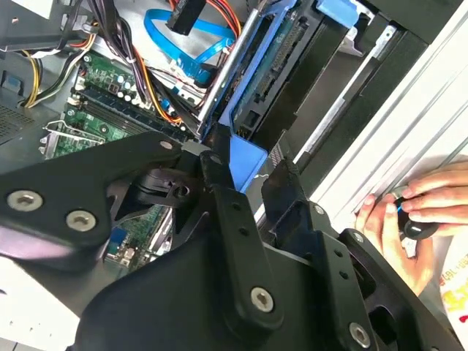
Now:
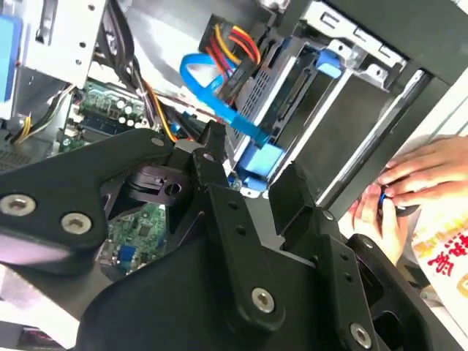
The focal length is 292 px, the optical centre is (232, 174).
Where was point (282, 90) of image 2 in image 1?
[246, 46]
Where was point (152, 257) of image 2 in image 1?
[142, 244]
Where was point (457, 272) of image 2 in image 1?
out of view
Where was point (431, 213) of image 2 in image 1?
[465, 251]
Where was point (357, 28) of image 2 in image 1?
out of view
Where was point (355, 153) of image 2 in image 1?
[323, 121]
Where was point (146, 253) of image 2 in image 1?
[137, 240]
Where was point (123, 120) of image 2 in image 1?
[121, 94]
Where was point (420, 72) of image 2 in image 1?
[391, 28]
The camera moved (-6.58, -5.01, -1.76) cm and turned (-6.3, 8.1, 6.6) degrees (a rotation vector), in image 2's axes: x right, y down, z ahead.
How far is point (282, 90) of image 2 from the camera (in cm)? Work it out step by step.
Match in image 1: (246, 46)
Lens distortion: small
Corrected for the turn = (246, 46) rotated by (6.3, -8.1, -6.6) degrees = (187, 6)
Disparity in x = 187 - 282 = -95 px
Pixels from centre = 187 - 232 = -45 px
Depth = (focal length * move right - pixels from centre * move ahead) / disparity = (292 * (-6.58) - (-45) * (-1.76)) / (-95) = (-1921.36 - 79.2) / (-95) = -2000.56 / (-95) = 21.1 cm
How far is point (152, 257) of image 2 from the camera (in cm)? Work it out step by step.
Match in image 1: (142, 244)
Lens distortion: small
Corrected for the turn = (142, 244) rotated by (6.3, -8.1, -6.6) degrees = (104, 226)
Disparity in x = 104 - 152 = -48 px
Pixels from centre = 104 - 232 = -128 px
Depth = (focal length * move right - pixels from centre * move ahead) / disparity = (292 * (-6.58) - (-128) * (-1.76)) / (-48) = (-1921.36 - 225.28) / (-48) = -2146.64 / (-48) = 44.7 cm
